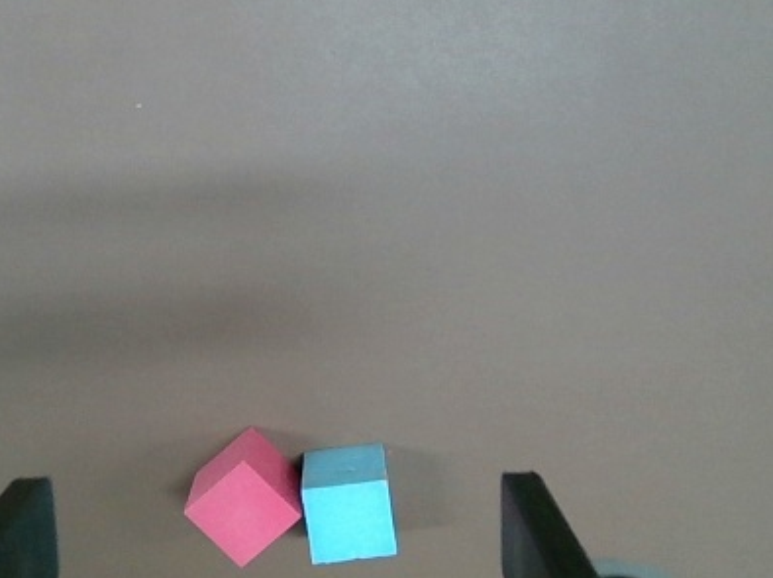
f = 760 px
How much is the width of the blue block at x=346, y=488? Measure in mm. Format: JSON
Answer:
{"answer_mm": 60}
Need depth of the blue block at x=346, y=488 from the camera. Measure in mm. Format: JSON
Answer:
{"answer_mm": 534}
